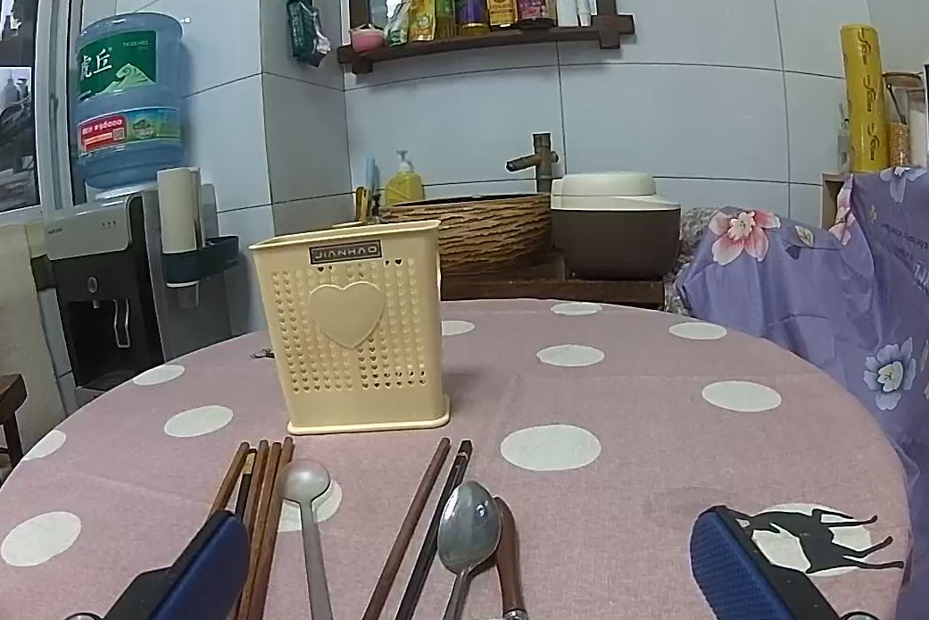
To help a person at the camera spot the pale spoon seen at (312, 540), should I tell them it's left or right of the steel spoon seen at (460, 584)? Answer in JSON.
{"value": "left"}
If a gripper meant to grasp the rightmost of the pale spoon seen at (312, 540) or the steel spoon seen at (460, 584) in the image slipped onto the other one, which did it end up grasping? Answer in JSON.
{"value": "the pale spoon"}
